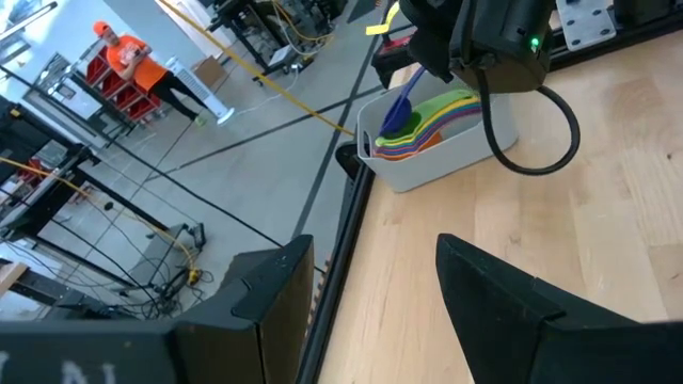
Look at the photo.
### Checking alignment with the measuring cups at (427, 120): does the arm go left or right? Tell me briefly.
Right!

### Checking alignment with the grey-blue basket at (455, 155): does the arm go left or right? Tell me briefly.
Right!

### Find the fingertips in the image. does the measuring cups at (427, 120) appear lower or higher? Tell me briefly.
In the image, the measuring cups at (427, 120) appears higher than the fingertips.

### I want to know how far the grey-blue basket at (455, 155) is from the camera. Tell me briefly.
Maybe 433 millimetres.

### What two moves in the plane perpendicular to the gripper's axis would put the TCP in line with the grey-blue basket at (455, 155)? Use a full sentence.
Move the gripper 128 millimetres to the right and 45 millimetres down.

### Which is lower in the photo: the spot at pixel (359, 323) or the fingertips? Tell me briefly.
In the photo, the spot at pixel (359, 323) appears lower than the fingertips.

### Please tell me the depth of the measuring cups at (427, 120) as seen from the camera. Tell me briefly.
Its depth is about 444 millimetres.

